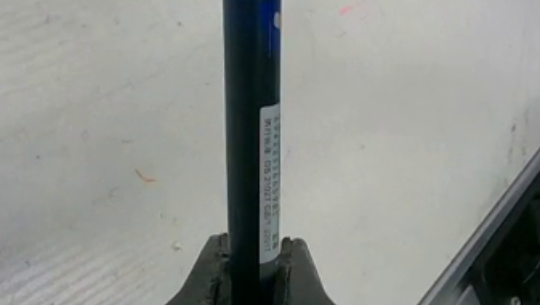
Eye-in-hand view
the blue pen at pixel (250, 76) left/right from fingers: left: 1 mm
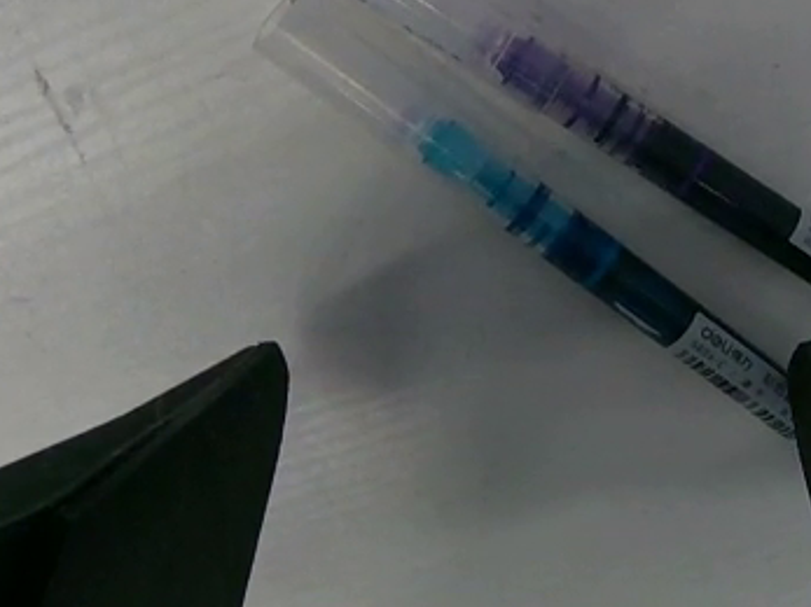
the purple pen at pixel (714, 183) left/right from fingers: right: 28 mm
